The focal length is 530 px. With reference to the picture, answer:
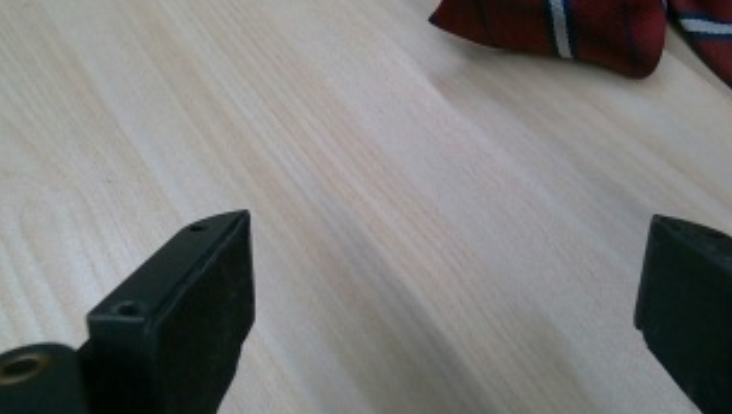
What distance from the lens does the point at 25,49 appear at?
0.182 metres

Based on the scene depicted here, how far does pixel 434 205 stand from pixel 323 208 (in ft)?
0.103

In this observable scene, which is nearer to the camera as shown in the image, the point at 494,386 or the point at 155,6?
the point at 494,386

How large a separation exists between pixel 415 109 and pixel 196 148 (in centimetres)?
6.7

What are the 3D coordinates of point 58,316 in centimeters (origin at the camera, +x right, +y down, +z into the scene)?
(-8.4, 3.0, 14.8)

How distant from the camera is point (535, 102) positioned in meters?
0.154

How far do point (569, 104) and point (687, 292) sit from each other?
87 millimetres

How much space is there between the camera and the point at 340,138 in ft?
0.515

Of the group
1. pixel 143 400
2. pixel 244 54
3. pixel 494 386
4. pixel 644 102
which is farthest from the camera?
pixel 244 54

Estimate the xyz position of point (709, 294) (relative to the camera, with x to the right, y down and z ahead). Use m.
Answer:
(0.050, 0.013, 0.074)

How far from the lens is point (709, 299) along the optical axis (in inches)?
2.90

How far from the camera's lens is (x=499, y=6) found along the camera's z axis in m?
0.138

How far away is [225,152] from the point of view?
0.160 m

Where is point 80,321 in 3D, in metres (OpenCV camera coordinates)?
(-0.077, 0.031, 0.146)

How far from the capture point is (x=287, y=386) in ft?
0.440

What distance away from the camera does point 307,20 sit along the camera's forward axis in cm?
17.4

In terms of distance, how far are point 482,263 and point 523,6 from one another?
7.0cm

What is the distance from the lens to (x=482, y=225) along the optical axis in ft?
0.469

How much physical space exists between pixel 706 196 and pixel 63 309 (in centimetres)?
18.0

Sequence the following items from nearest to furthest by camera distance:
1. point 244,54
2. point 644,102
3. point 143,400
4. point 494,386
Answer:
1. point 143,400
2. point 494,386
3. point 644,102
4. point 244,54

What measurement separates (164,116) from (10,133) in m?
0.050

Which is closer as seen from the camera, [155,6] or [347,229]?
[347,229]

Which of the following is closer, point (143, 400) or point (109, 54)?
point (143, 400)
